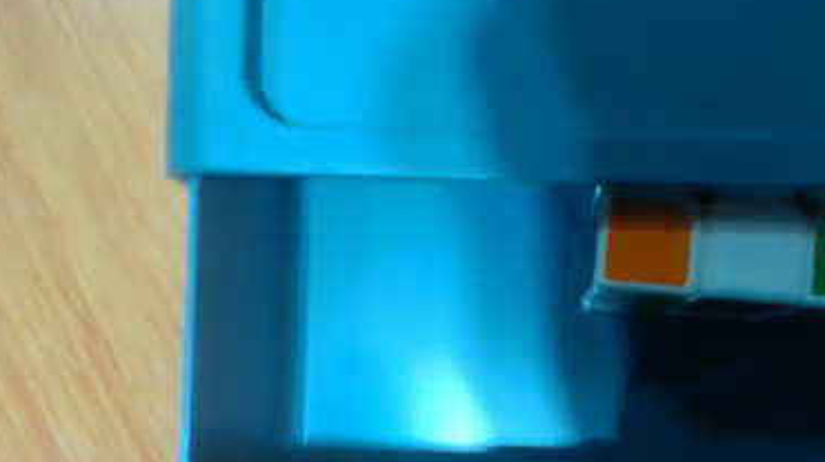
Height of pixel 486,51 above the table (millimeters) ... 72
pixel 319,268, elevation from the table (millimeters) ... 0
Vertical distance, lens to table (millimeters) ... 244
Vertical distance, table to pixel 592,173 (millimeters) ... 75
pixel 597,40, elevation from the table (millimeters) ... 72
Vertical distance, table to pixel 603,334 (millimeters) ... 0
